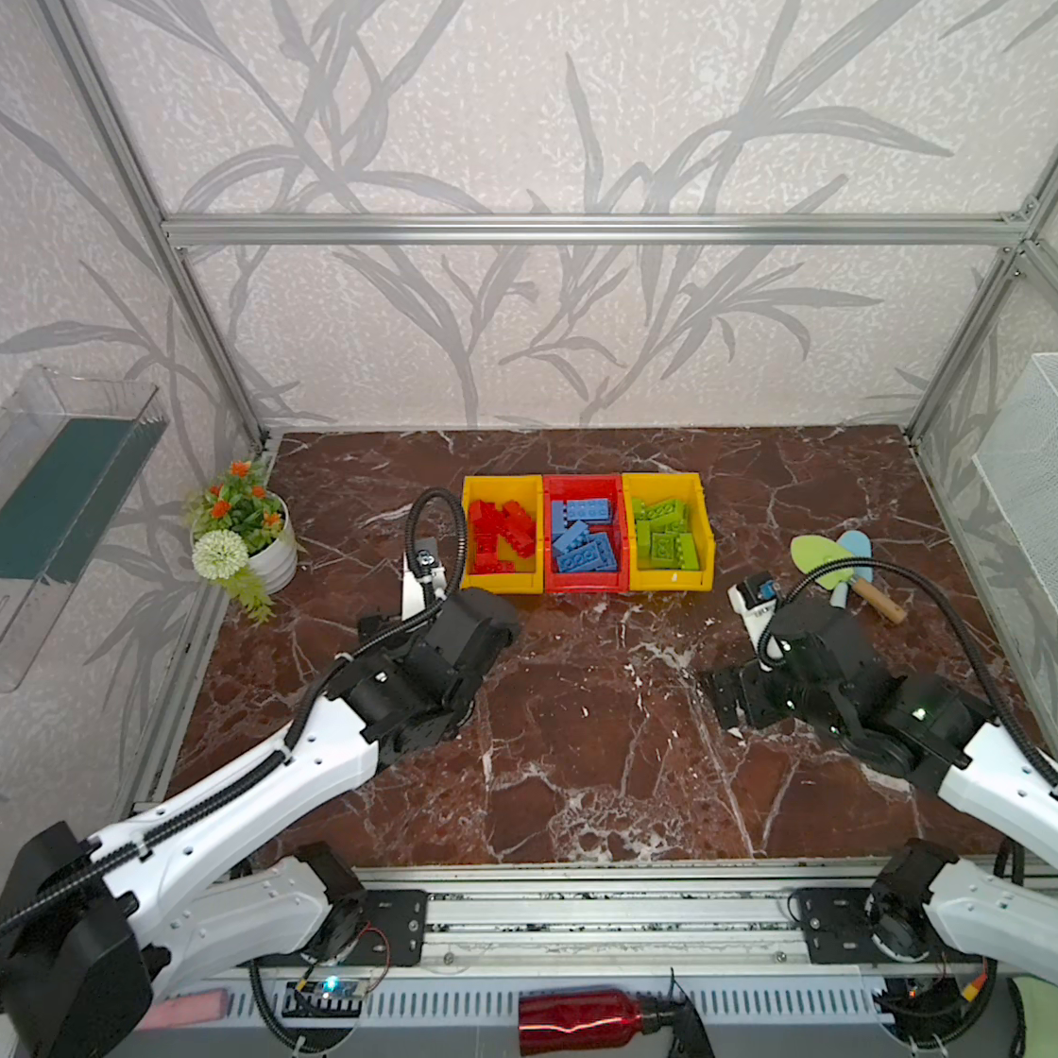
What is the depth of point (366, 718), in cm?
53.4
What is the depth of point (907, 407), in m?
1.241
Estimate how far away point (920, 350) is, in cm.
115.6
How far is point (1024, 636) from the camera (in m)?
1.011
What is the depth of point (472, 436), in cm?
122.7
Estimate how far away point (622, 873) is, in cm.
81.2
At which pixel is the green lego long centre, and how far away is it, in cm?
(656, 547), 104.4 cm
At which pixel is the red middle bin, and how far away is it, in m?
(560, 488), 1.112 m
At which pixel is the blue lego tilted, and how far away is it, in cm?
(580, 549), 103.6 cm
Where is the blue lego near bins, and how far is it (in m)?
(576, 509), 1.078 m
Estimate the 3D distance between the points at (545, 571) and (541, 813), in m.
0.314
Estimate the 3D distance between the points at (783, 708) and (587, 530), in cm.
45.1
